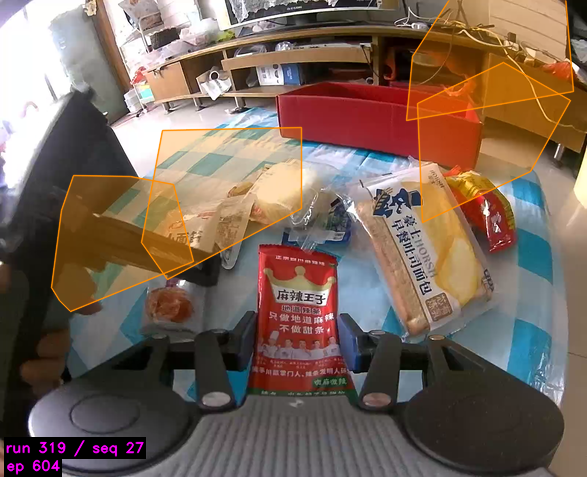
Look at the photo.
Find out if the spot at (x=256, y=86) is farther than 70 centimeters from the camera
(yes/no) yes
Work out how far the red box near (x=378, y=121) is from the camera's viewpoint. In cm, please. 30.7 centimeters
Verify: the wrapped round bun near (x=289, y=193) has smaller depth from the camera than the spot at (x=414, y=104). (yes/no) yes
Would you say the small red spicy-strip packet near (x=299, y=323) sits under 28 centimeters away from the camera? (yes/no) yes
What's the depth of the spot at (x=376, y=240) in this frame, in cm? 19.5 centimeters
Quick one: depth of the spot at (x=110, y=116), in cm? 206.9 centimeters
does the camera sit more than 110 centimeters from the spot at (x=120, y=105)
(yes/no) yes
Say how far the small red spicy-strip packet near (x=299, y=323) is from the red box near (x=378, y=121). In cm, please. 28.6 centimeters
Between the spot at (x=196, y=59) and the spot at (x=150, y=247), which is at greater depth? the spot at (x=196, y=59)
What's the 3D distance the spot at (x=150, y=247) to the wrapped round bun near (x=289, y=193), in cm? 12.1 centimeters
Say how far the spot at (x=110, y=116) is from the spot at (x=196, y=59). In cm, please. 158.8 centimeters
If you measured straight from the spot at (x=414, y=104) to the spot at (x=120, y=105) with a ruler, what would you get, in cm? 298.3 centimeters
